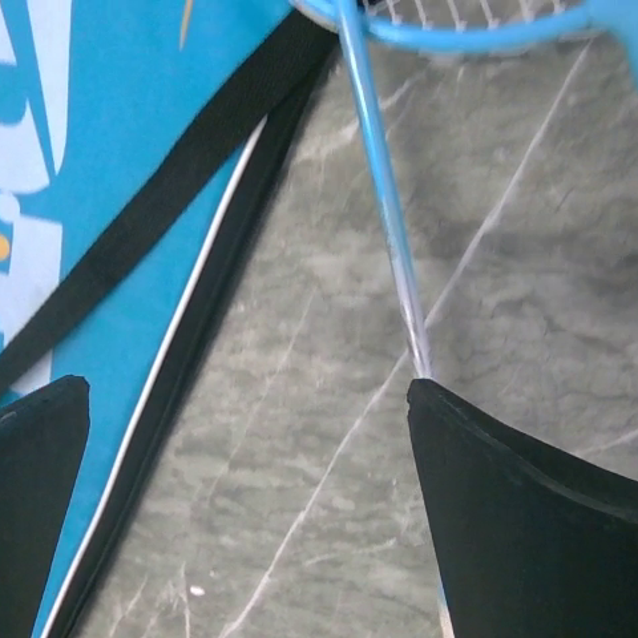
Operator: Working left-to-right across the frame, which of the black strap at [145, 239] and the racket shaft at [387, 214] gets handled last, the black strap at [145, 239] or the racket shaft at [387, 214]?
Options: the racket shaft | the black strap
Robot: the racket shaft
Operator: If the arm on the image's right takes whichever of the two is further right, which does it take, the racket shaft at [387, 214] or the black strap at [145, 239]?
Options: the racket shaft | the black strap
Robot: the racket shaft
